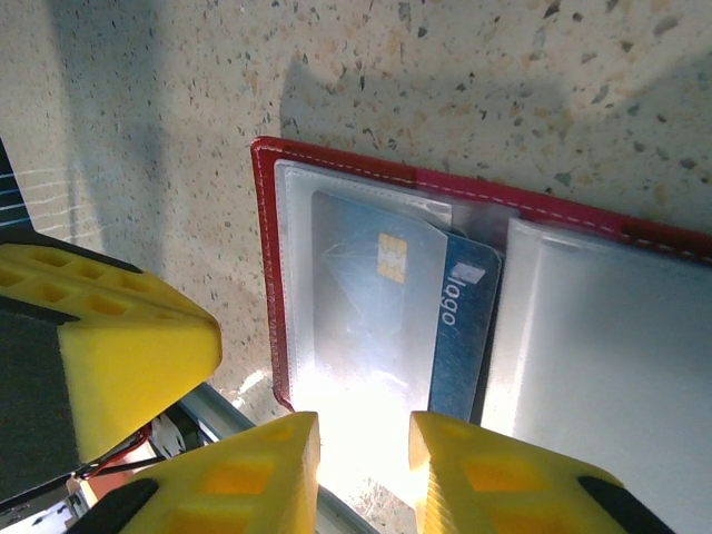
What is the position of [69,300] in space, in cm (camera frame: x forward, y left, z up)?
(10.3, 6.9, -0.7)

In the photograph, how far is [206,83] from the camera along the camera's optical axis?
14.9 cm

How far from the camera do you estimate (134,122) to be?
0.200 meters

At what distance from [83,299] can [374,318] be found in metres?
0.073

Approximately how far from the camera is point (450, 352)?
103 mm

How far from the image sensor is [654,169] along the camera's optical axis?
0.069 meters

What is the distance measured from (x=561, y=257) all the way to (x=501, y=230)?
0.043 feet

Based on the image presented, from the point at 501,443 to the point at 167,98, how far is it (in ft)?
0.556

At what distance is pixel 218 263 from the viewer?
0.615ft

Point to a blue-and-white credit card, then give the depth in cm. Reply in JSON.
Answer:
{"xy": [467, 323], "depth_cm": 9.7}

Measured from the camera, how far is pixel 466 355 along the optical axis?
100 millimetres

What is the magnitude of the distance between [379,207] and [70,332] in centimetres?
7.4

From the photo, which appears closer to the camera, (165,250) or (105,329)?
(105,329)

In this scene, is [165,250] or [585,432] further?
[165,250]

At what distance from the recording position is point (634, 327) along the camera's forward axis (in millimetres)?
71

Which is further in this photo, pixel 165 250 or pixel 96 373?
pixel 165 250

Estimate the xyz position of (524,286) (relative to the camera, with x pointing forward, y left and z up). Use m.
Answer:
(0.084, -0.032, -0.003)

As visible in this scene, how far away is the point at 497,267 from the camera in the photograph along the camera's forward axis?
8.8cm
